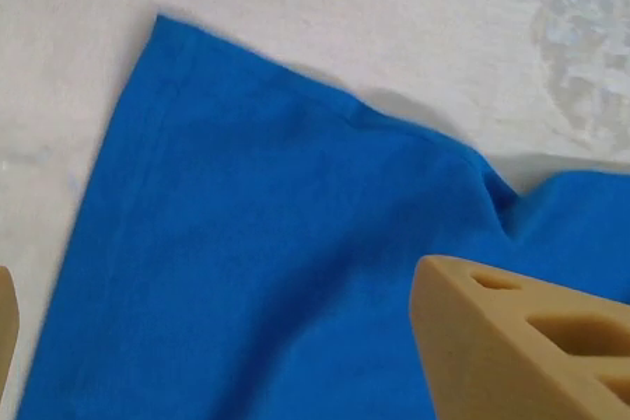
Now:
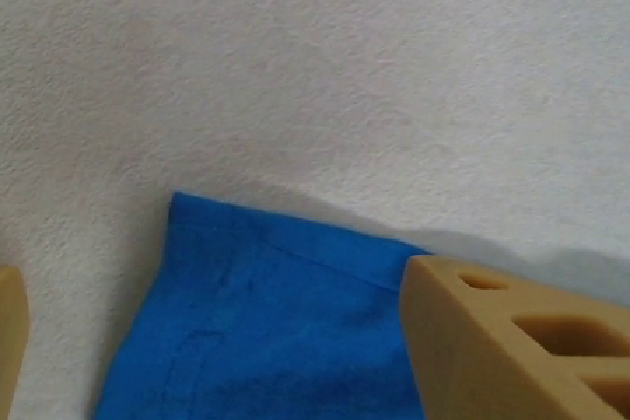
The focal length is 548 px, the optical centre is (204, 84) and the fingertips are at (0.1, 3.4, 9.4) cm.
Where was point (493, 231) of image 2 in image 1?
[334, 71]
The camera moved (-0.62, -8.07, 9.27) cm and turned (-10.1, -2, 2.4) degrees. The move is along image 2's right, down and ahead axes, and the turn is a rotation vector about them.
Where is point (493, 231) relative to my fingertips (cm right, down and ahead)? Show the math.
Match in image 1: (334, 71)
Lens distortion: small
Without the rotation = (334, 71) rotated by (10.1, 2, -2.4) degrees = (355, -34)
Shift in y = -34 − 231 = -265 px
Pixels from centre = -34 − 84 = -118 px
Depth = (focal length × move down − pixels from centre × move ahead) / shift = (548 × (-8.07) − (-118) × 9.27) / (-265) = (-4422.36 − (-1093.86)) / (-265) = -3328.5 / (-265) = 12.6 cm
Right of the camera = (x − centre x) × depth / focal length = (493 − 204) × 12.6 / 548 = 6.6 cm
Down from the camera = (y − centre y) × depth / focal length = (231 − 84) × 12.6 / 548 = 3.4 cm
From the fingertips = (right, down, depth) − fingertips = (6.6, 3.4, 12.6) − (0.1, 3.4, 9.4) = (6.5, 0.0, 3.2) cm
Between the fingers? no
